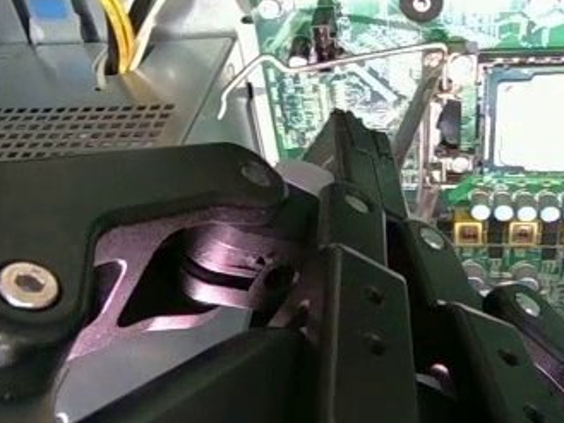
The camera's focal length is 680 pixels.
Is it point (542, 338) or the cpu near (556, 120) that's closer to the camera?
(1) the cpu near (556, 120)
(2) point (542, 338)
2
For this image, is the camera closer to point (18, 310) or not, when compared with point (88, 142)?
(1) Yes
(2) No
1
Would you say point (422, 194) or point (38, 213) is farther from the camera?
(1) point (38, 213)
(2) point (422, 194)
2
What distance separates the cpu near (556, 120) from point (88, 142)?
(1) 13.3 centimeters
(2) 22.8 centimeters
1
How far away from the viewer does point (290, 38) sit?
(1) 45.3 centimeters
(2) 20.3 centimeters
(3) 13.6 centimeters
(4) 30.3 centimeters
2
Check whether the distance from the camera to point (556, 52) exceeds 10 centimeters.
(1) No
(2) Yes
2
